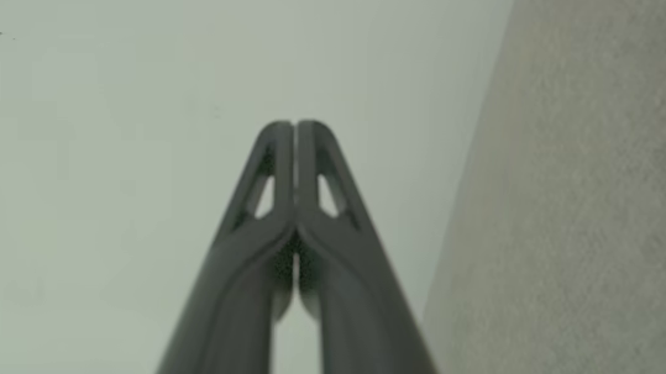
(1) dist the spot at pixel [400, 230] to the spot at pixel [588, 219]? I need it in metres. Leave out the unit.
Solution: 0.546
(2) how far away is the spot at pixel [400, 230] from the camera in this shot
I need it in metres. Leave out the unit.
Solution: 0.821
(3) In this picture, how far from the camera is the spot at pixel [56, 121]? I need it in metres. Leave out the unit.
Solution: 0.671
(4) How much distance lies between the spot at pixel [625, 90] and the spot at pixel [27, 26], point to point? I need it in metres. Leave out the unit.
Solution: 0.574
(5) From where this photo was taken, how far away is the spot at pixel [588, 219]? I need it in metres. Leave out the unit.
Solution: 0.277
